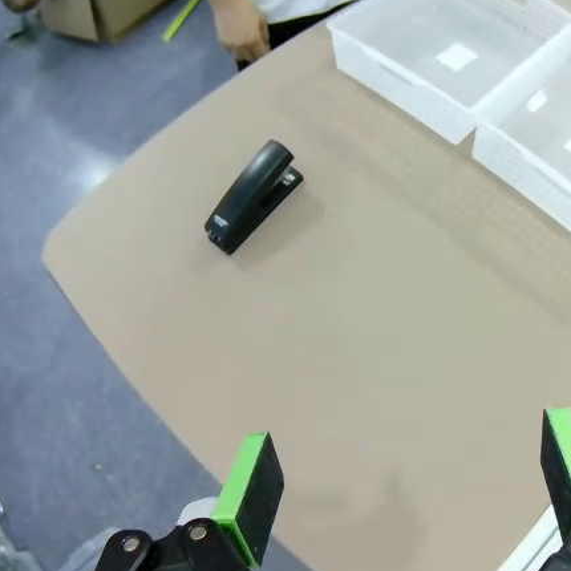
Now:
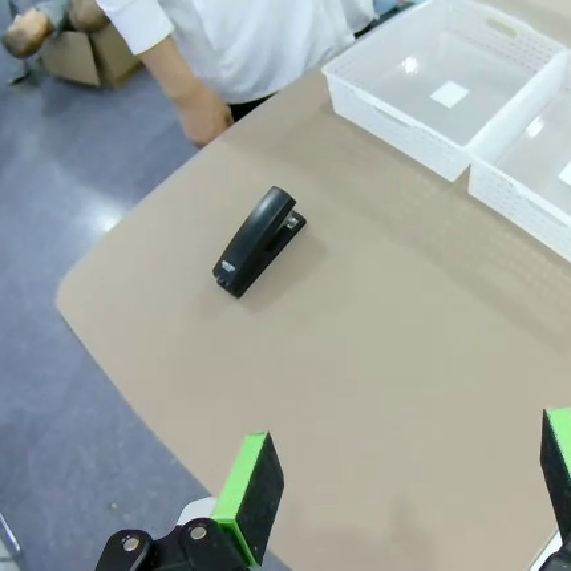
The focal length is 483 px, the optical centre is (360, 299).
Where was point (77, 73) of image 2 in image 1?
[76, 29]
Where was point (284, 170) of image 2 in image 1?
[283, 124]
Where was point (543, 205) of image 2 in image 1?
[550, 173]
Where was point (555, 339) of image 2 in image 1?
[555, 311]
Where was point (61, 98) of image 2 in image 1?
[58, 54]
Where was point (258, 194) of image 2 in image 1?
[254, 148]
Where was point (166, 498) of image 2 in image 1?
[150, 459]
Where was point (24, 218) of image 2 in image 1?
[16, 173]
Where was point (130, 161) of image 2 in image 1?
[126, 117]
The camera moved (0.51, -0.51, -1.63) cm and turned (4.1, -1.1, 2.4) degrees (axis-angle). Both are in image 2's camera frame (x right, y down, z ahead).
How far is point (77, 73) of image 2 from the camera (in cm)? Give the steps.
In image 1: (76, 29)
Lens distortion: too large to triangulate
Estimated depth ~ 189.1 cm
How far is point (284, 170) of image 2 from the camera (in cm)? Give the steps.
In image 1: (283, 124)
Lens distortion: too large to triangulate
Estimated depth ~ 57.7 cm
